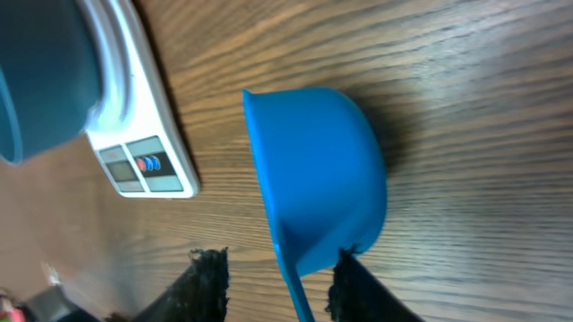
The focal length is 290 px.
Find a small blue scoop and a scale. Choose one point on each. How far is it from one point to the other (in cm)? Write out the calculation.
Small blue scoop: pixel (319, 165), depth: about 10.4 cm
Scale: pixel (138, 147), depth: about 26.9 cm
Offset in the image plane: about 14.9 cm
Depth offset = 26.9 - 10.4 = 16.5 cm
Straight-line distance = sqrt(offset in the image plane^2 + depth offset^2) = sqrt(14.9^2 + 16.5^2) = 22.2 cm
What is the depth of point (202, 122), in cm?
23.7
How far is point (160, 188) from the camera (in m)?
0.282
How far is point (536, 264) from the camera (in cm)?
13.1
